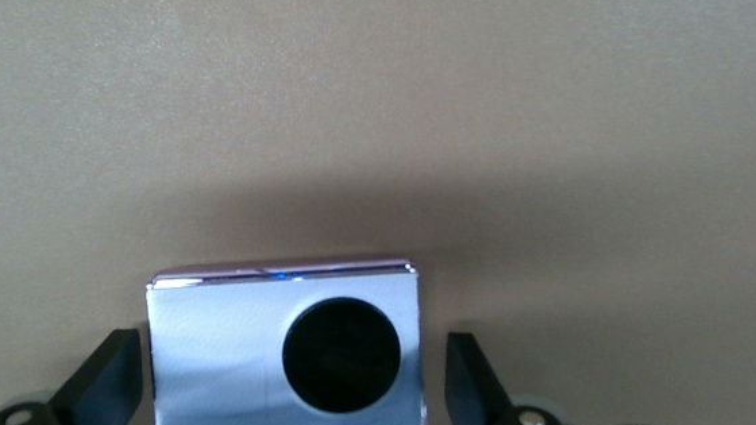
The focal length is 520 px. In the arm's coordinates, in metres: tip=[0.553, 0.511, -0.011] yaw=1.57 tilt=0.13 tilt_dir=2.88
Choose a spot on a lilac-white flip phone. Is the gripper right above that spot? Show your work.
Lilac-white flip phone: pixel (285, 371)
Where the gripper would land: (298, 345)
Error right in the image ≈ -0.003 m
Error up in the image ≈ 0.001 m
Image right, in the arm's axes = (cos(yaw), sin(yaw)) = (cos(1.57), sin(1.57)) = (0.001, 1.000)
Image up, in the arm's axes = (-sin(yaw), cos(yaw)) = (-1.000, 0.001)
Move = error right · image right + error up · image up = -0.003 · (0.001, 1.000) + 0.001 · (-1.000, 0.001) = (-0.001, -0.003) m
Target = tip + move = (0.553, 0.511) + (-0.001, -0.003) = (0.552, 0.508) m
Length of the move = √((-0.001)² + (-0.003)²) = 0.003 m
Lined up (within 0.02 m)? 0.003 < 0.02, so yes
